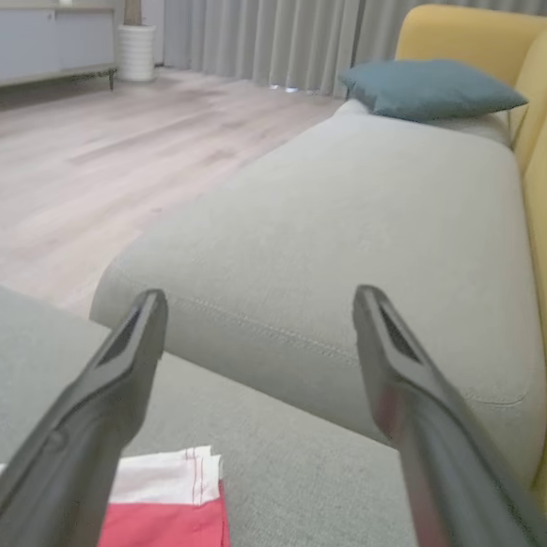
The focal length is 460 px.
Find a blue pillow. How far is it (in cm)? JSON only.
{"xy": [413, 90], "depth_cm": 142.1}
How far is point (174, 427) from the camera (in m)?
0.343
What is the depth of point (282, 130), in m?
2.529
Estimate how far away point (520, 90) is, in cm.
178.9
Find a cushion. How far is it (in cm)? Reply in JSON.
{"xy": [379, 203], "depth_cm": 76.8}
